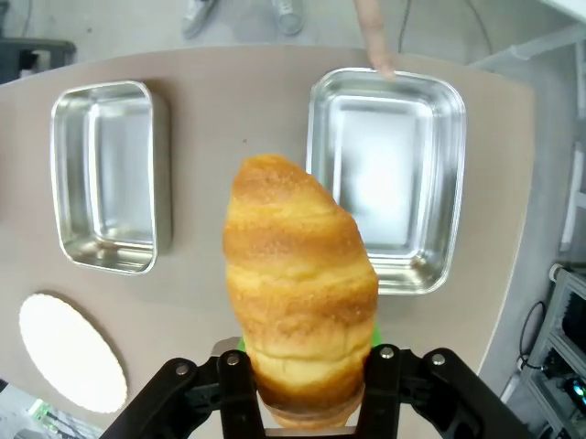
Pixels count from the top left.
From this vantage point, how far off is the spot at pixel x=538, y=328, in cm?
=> about 126.6 centimeters
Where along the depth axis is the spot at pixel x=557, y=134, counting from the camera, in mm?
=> about 1038 millimeters
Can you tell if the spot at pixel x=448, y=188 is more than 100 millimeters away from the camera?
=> yes
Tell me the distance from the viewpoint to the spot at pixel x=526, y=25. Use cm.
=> about 93.8 centimeters
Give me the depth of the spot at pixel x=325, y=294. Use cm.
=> about 9.6 centimeters
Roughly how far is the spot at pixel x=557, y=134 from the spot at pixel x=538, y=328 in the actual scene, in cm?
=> about 92.8 centimeters
